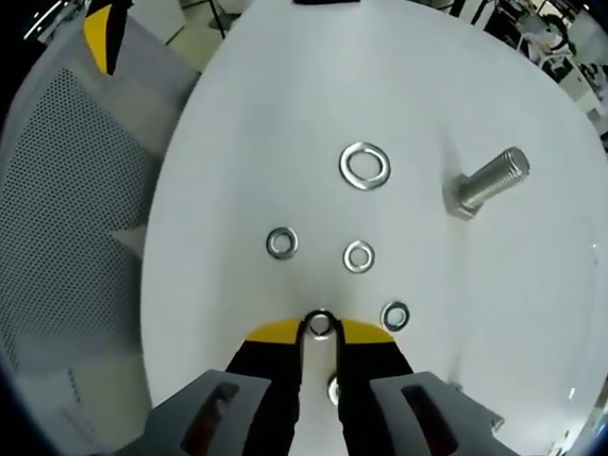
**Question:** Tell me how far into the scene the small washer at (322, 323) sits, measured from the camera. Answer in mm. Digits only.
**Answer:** 120

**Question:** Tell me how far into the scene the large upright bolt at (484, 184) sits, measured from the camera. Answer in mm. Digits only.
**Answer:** 97

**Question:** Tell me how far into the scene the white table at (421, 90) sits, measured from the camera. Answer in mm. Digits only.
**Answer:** 157

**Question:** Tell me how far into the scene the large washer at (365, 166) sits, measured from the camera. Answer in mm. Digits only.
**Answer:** 140

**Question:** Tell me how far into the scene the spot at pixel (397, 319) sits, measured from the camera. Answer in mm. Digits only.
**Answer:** 119

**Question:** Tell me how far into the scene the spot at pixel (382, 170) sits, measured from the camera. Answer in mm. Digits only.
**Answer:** 139

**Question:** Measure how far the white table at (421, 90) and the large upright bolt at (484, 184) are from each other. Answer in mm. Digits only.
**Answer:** 116

